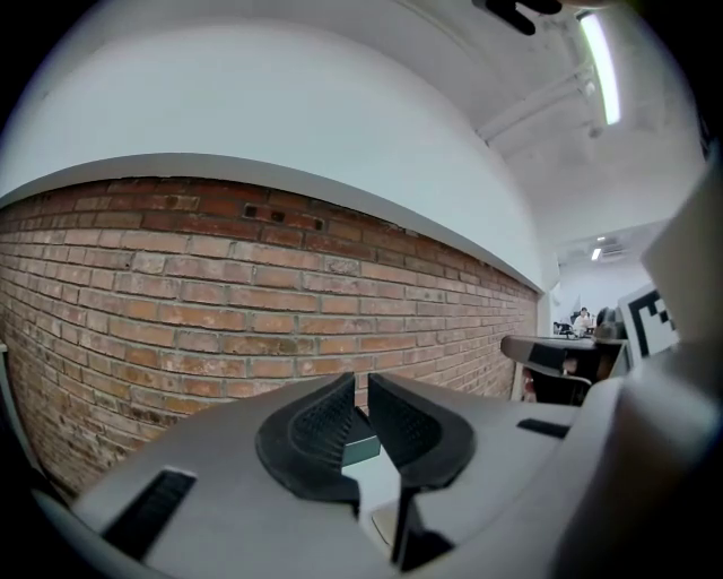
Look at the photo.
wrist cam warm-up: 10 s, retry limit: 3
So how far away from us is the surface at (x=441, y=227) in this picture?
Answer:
555 mm
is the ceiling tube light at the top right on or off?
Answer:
on
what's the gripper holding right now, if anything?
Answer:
It doesn't look like anything is held between the fingers.
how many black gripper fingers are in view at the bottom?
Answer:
There are two black gripper fingers.
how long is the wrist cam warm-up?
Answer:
The wrist cam warm-up is 10 s.
